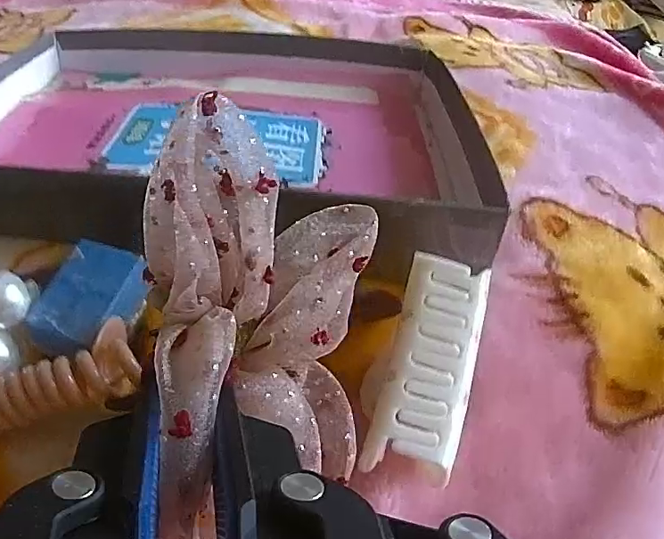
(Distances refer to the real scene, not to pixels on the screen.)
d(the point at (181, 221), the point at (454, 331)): 9.4 cm
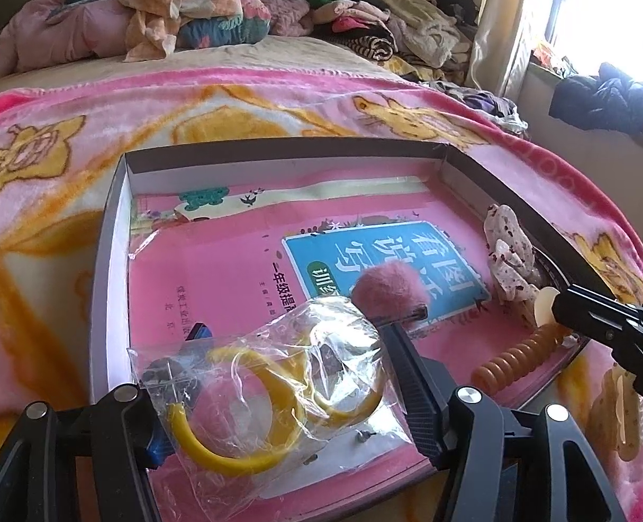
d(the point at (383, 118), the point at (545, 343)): 38.8 cm
